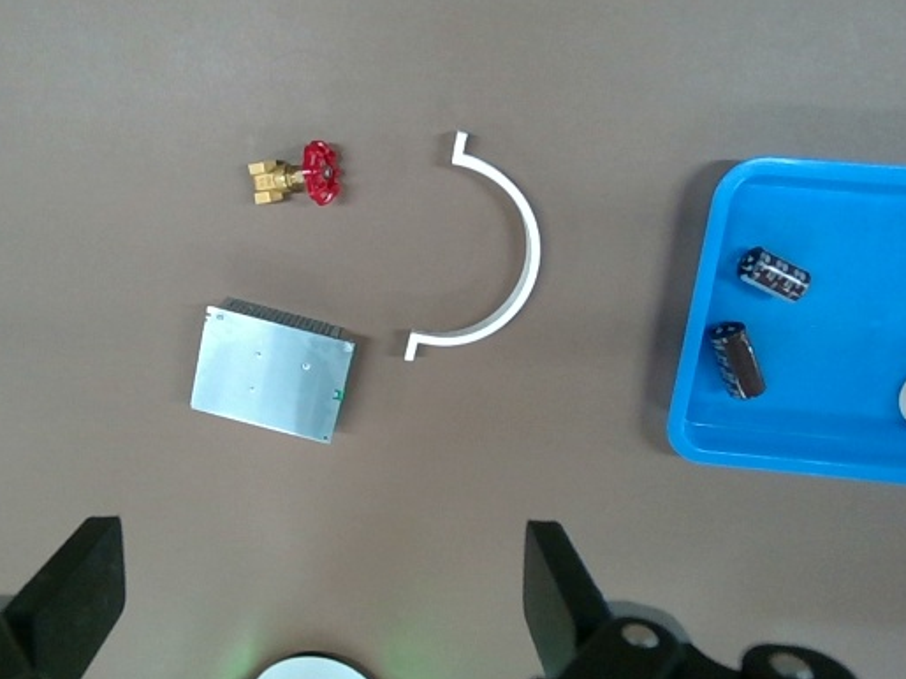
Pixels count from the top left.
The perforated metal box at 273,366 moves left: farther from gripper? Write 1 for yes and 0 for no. 1
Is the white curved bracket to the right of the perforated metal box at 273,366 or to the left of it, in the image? right
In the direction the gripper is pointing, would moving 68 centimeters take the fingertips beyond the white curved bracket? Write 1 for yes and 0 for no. 1
